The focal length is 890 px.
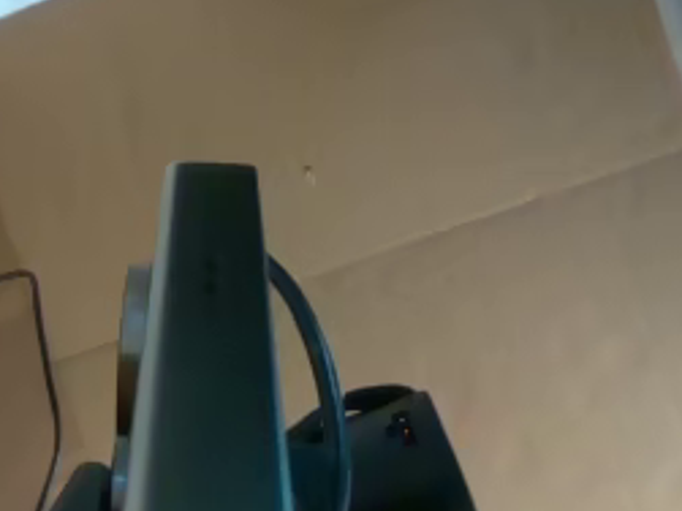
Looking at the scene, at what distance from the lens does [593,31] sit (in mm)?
1002

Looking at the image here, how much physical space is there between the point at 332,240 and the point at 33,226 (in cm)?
35.2

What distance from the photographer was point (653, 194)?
3.362 ft

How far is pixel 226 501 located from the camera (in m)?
0.069

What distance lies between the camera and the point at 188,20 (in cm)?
99.0

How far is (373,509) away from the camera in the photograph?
26.3 cm

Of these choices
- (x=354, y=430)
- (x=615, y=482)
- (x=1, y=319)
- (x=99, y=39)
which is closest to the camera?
(x=354, y=430)

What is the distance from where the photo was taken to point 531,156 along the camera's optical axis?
40.07 inches

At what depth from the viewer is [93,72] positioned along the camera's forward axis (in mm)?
993

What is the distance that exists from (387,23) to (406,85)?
0.239ft

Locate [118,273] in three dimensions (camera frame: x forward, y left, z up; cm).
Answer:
(101.8, 26.4, -2.1)

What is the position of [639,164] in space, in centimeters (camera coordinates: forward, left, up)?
(102.0, -31.4, 10.0)

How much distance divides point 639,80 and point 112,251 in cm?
61.2

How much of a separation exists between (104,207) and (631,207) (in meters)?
0.586

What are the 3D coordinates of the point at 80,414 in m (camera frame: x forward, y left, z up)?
(1.031, 0.312, -0.191)

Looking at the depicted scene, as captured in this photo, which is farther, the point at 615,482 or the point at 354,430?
the point at 615,482

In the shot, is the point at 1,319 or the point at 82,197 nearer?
the point at 1,319

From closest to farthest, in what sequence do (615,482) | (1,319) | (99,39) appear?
(1,319) < (99,39) < (615,482)

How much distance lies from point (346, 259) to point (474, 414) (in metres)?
0.224

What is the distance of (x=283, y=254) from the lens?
1023mm

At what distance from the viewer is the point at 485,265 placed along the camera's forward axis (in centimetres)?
103.1

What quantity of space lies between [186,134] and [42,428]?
365 mm

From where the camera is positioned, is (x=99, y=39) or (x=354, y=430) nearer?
(x=354, y=430)
